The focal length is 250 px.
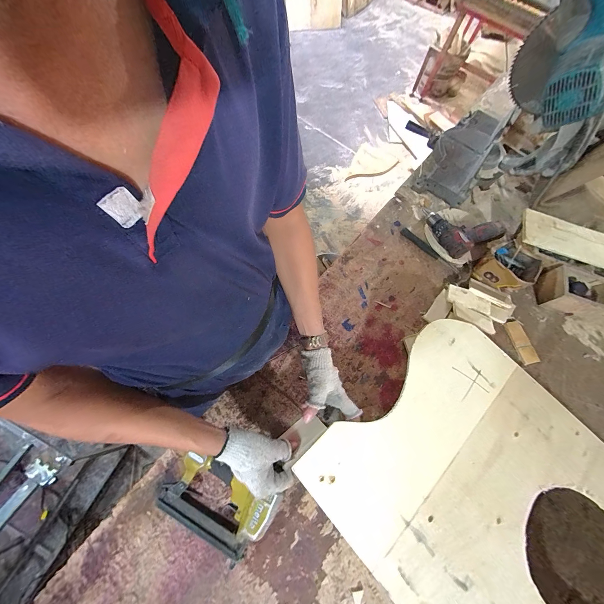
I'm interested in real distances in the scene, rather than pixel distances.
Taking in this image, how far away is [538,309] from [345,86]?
2.364 m

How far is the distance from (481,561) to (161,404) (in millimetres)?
543

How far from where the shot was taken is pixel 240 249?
0.301 metres

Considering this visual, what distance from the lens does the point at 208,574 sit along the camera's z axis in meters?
0.453

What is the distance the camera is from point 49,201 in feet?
0.452

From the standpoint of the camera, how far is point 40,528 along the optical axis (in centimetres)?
97.0

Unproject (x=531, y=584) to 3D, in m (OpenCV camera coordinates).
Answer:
(0.345, 0.423, 0.382)

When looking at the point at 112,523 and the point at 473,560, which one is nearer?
the point at 473,560

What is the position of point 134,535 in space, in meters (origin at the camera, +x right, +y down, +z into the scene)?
(-0.305, 0.426, 0.464)

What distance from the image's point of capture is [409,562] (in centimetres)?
38.6

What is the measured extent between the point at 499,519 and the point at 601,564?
11.36 inches

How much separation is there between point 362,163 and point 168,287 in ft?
6.442

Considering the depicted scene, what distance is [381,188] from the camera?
1786 millimetres

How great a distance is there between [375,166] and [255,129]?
1.901 metres

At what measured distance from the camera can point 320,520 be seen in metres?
0.492

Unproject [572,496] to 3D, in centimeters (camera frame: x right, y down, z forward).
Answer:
(54.5, 39.2, 51.2)

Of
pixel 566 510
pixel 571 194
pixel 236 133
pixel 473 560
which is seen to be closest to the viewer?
pixel 236 133

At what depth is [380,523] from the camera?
403mm

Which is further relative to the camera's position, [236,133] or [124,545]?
[124,545]

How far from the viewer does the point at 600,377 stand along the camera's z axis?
1.993 ft

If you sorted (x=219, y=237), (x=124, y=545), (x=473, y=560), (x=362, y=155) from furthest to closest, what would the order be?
(x=362, y=155) > (x=124, y=545) > (x=473, y=560) > (x=219, y=237)

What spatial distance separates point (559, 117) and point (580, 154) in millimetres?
221

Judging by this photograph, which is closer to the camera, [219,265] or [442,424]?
[219,265]
